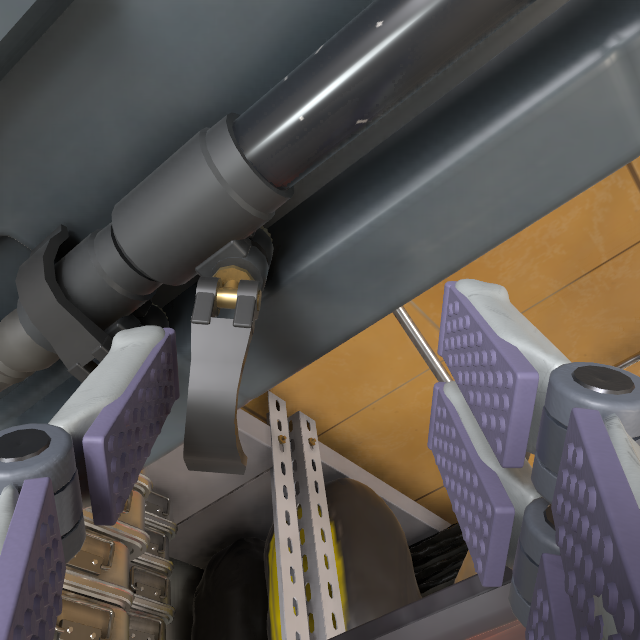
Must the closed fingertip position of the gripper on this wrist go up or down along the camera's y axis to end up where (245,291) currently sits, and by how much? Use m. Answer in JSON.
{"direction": "up", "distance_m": 0.023}

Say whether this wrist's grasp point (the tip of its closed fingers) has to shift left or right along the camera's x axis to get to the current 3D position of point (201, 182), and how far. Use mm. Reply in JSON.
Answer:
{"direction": "left", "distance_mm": 22}

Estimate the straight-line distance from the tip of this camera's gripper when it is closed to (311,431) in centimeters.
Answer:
79.5

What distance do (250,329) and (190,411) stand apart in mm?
21

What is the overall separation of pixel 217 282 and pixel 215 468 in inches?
1.67

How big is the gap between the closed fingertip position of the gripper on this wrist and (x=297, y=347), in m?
0.043

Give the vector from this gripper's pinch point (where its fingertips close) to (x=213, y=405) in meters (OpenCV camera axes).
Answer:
(-0.019, 0.001, -0.006)

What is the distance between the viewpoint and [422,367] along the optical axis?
882 mm

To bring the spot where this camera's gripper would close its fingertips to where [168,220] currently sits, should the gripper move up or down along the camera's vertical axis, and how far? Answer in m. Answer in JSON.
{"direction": "up", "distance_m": 0.039}

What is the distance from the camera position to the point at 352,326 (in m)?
0.168

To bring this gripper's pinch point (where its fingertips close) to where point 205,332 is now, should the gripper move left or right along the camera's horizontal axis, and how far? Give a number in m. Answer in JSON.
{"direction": "left", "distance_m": 0.022}

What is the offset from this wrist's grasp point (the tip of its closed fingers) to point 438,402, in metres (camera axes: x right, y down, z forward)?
(0.031, 0.003, 0.014)

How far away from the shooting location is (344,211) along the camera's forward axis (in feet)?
0.493

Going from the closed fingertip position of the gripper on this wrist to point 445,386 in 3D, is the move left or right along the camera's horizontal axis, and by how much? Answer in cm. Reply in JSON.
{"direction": "right", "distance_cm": 3.3}

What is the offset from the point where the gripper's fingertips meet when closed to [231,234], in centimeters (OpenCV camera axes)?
(-1.7, -3.6, 0.5)

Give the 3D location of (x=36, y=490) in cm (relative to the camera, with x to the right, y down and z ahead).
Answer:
(-4.0, 2.4, 8.4)

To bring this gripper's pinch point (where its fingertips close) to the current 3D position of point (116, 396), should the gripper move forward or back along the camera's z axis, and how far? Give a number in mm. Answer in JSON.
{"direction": "back", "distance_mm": 21}

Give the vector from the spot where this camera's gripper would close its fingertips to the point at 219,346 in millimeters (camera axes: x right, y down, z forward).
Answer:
(-18, -11, -3)

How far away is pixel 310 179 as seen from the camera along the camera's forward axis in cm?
15.5
